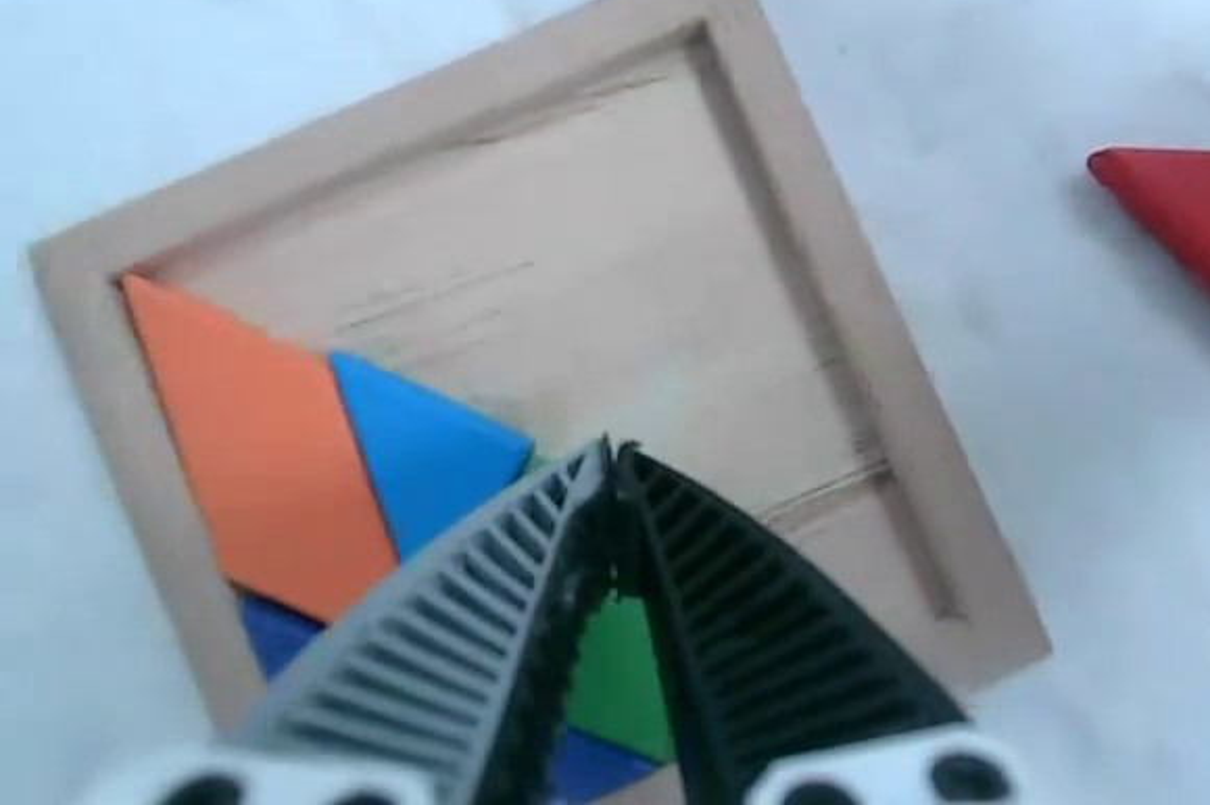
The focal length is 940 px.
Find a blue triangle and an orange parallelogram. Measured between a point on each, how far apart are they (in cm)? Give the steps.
Blue triangle: pixel (426, 451), depth ≈ 14.3 cm
Orange parallelogram: pixel (261, 443), depth ≈ 14.3 cm
Gap across the image ≈ 2.5 cm
Depth gap = 14.3 - 14.3 = 0.0 cm
Straight-line distance = sqrt(gap across the image^2 + depth gap^2) = sqrt(2.5^2 + 0.0^2) = 2.5 cm
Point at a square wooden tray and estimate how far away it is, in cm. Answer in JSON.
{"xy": [804, 253], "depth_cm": 15.1}
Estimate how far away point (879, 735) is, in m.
0.080
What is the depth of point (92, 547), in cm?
14.7
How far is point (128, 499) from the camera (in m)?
0.147
